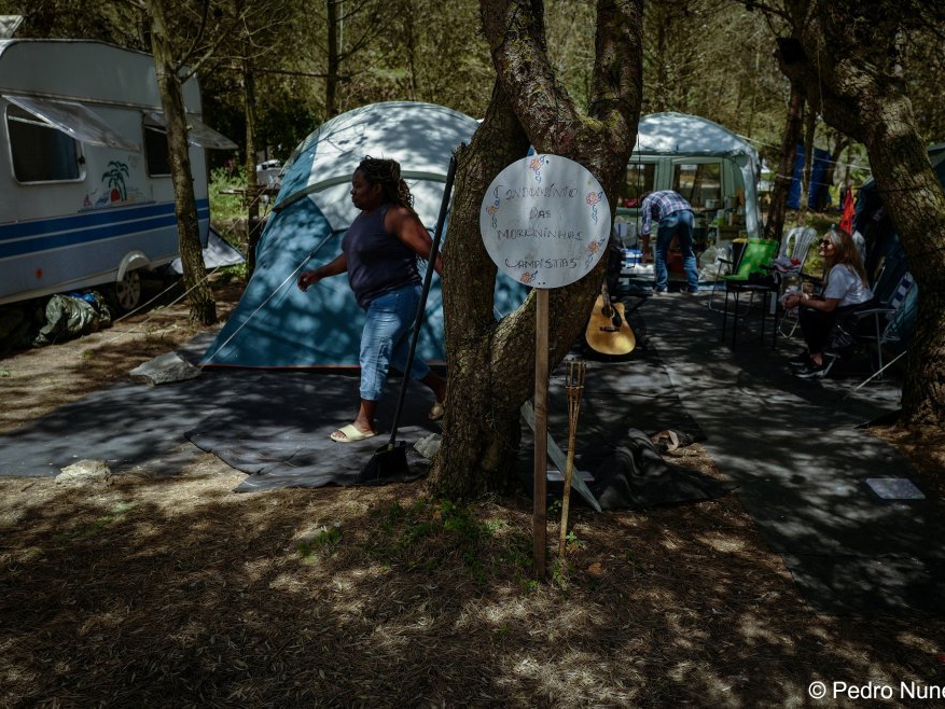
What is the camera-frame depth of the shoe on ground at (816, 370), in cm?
739.8
